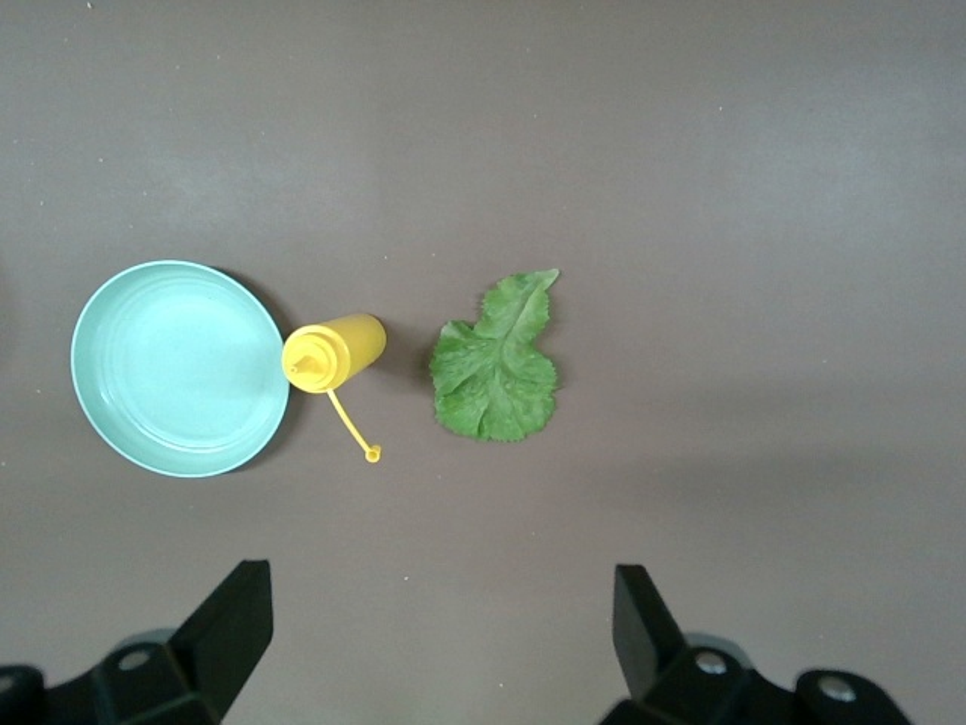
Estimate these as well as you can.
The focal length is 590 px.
In a horizontally flipped copy of this photo, which side of the yellow squeeze bottle at <326, 354> would the leaf be on: right or left? Left
If the image is turned a quarter turn clockwise, does the leaf end up lower or higher than the yellow squeeze bottle at <326, 354>? Lower
